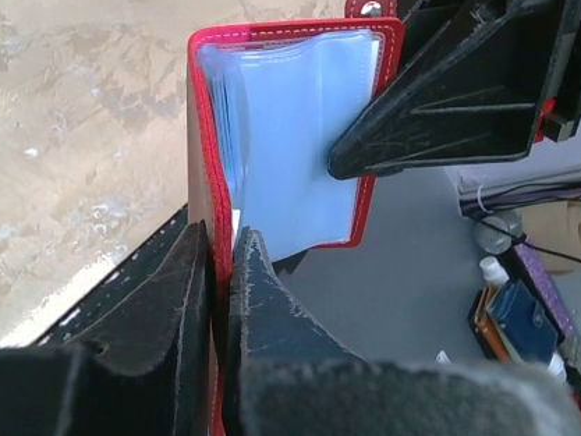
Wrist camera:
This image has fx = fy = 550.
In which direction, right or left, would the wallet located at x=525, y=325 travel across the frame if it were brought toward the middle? left
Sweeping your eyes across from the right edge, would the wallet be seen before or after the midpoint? before
